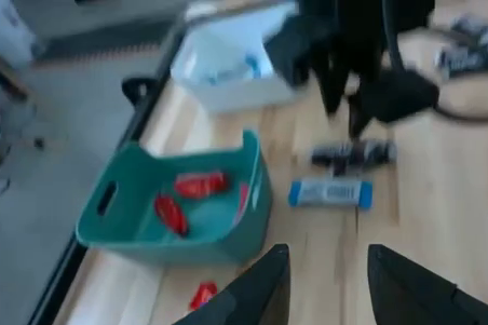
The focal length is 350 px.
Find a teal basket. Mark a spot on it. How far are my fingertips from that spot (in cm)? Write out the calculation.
Where the fingertips would meet: pixel (330, 258), depth ≈ 11.0 cm
Teal basket: pixel (120, 227), depth ≈ 42.6 cm
Forward = object depth − fingertip depth = 42.6 − 11.0 = 31.6 cm
Right of the fingertips ≈ -22.7 cm
Down from the fingertips ≈ 1.7 cm
Distance = √(forward² + right² + down²) = √(31.6² + (-22.7)² + 1.7²) = 38.9 cm
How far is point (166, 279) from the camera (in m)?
0.402
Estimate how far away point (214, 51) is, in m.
0.586
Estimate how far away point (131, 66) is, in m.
2.638
